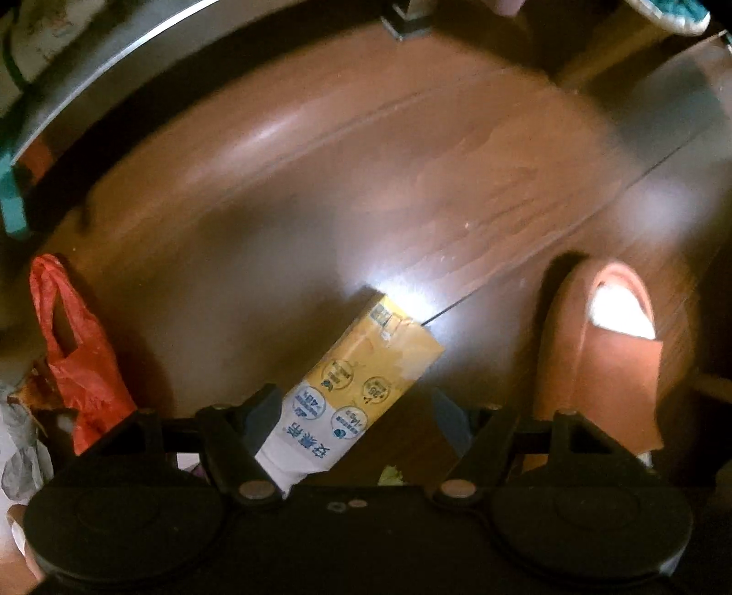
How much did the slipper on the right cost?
Can't tell from the photo.
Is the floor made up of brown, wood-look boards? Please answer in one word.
Yes
From this vantage point, how far off is the spot at pixel 600,366 (mm)?
About 176 millimetres
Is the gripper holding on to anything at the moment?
No, its jaws are open and it doesn't appear to be gripping anything.
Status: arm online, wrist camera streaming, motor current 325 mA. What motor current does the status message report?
The status message reports a motor current of 325 mA.
